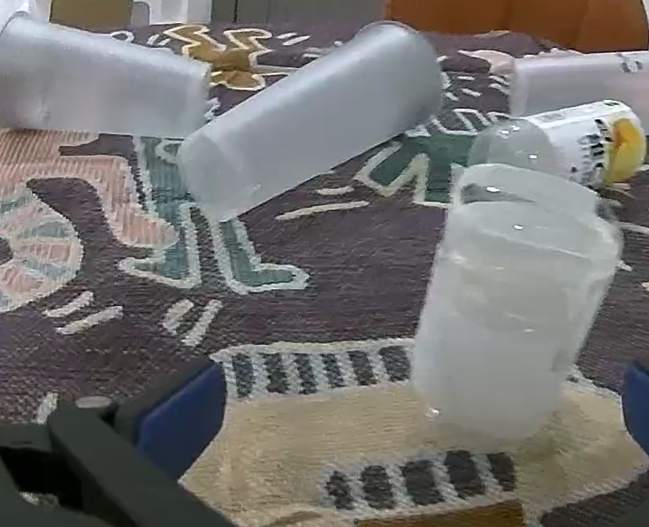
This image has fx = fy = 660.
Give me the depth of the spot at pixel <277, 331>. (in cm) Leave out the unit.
30.7

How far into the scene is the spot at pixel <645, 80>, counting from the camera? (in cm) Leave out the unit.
48.1

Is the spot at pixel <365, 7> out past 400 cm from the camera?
no

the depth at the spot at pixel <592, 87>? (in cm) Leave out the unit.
50.0

